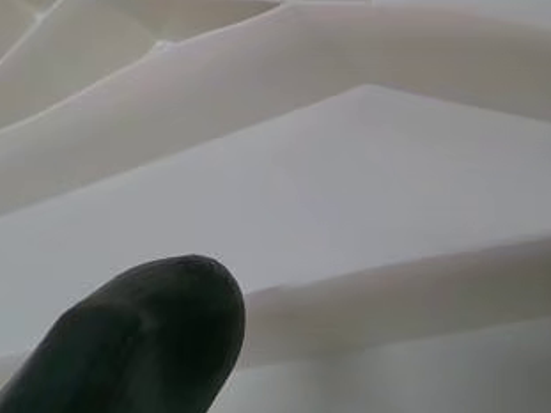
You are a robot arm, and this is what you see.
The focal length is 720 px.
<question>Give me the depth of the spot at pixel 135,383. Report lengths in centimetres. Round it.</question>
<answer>7 cm.</answer>
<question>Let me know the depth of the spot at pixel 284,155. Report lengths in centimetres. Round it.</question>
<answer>17 cm.</answer>
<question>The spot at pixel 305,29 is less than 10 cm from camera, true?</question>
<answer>No.</answer>
